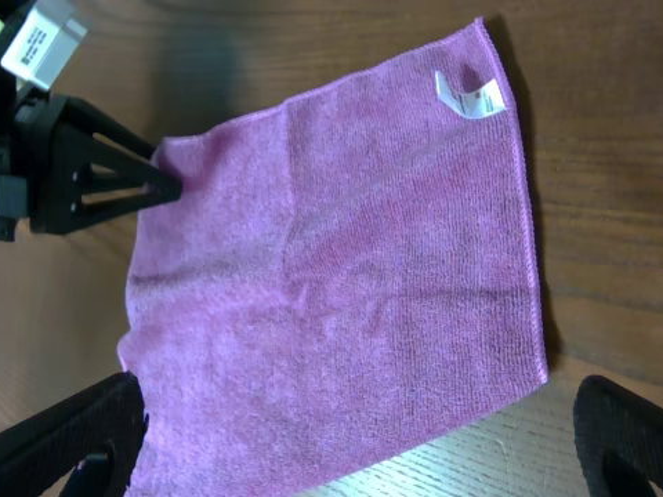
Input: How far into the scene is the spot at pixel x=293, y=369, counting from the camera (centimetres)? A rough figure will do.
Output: Maybe 27 cm.
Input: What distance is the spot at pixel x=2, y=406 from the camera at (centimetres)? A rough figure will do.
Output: The spot at pixel x=2, y=406 sits about 46 cm away.
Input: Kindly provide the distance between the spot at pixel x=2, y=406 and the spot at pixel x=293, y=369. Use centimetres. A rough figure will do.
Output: My estimate is 37 cm.
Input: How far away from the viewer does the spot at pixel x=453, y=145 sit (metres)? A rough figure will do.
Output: Looks like 0.23 m.
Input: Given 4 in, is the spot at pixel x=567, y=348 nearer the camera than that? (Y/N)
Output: N.
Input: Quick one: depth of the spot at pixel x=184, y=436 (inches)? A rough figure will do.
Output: 12 in, roughly.
